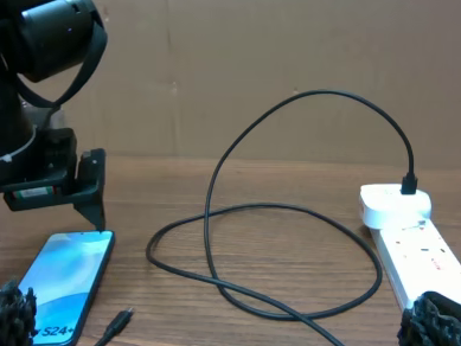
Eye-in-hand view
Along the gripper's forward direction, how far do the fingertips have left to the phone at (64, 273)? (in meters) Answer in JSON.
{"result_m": 0.223}

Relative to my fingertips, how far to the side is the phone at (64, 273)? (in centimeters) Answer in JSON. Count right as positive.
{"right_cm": -16.0}

